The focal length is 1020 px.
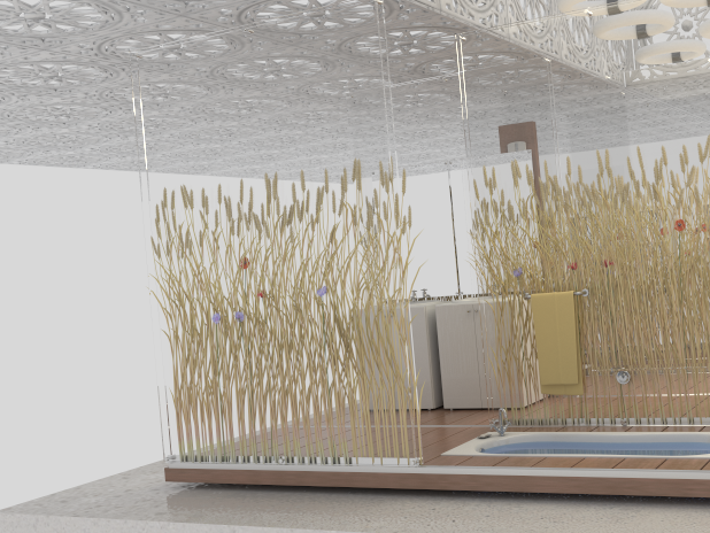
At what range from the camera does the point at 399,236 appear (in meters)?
5.65

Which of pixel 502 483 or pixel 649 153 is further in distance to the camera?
pixel 649 153

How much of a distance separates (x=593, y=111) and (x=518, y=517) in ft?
8.64

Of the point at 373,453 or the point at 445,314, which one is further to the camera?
the point at 445,314

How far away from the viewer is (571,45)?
631 cm

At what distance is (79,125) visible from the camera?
1037 centimetres

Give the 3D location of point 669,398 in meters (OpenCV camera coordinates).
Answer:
(1.90, 0.80, 6.08)

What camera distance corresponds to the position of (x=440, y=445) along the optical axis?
6211 millimetres

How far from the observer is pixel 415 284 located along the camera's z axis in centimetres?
833

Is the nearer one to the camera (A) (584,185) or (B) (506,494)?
(B) (506,494)

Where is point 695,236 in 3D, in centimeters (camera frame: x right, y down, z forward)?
(203, -18, 596)

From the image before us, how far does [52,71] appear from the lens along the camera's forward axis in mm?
7779

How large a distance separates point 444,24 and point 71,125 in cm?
467

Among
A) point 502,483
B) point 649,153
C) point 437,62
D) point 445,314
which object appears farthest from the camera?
point 437,62

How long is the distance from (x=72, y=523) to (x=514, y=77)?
12.5 feet

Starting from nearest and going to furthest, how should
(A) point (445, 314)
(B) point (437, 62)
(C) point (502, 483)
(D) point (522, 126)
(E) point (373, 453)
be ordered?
(C) point (502, 483) < (E) point (373, 453) < (D) point (522, 126) < (A) point (445, 314) < (B) point (437, 62)

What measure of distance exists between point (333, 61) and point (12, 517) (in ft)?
10.9

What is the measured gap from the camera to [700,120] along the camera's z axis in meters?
5.92

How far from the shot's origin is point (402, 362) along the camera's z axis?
5590mm

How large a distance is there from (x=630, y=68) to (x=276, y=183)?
7.40ft

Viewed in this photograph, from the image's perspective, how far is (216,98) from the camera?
617 cm

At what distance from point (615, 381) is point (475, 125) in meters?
1.88

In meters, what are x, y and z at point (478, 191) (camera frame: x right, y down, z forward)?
(0.81, -0.50, 6.67)
